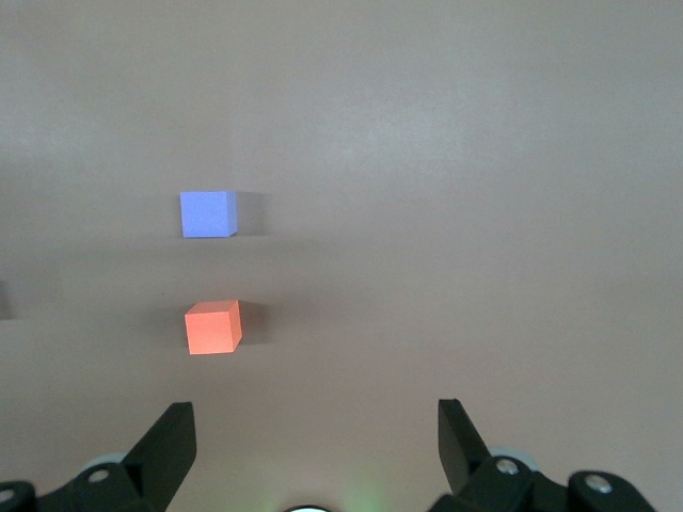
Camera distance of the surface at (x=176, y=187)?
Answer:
59.5 cm.
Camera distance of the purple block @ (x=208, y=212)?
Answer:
54.3 cm.
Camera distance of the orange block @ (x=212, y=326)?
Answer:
57.4 cm.
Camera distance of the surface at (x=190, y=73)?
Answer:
56.6 cm.
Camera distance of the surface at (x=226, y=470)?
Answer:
68.5 cm.
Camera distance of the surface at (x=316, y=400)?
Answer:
66.6 cm.
